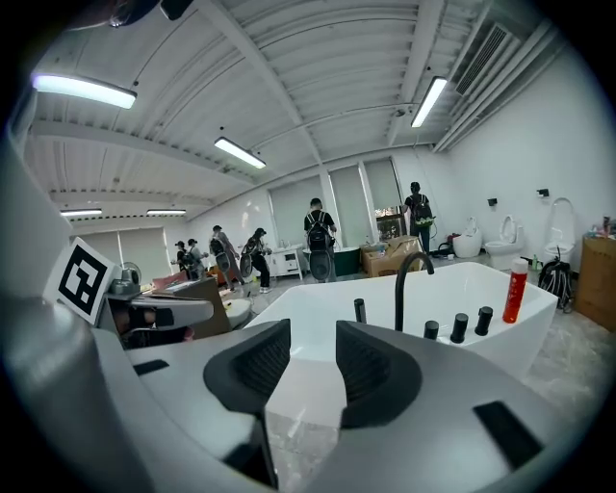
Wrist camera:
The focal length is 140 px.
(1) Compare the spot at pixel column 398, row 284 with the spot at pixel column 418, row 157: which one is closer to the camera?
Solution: the spot at pixel column 398, row 284
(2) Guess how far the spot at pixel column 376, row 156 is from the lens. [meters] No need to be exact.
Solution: 4.2 meters
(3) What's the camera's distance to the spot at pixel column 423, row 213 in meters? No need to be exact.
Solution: 3.0 meters
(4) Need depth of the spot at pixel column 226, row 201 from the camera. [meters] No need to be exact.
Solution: 5.6 meters
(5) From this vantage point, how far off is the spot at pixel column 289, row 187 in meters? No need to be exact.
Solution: 5.2 meters
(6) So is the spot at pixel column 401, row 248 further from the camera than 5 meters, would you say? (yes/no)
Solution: no
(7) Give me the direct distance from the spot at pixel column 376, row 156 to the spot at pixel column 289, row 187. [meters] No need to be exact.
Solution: 3.3 meters
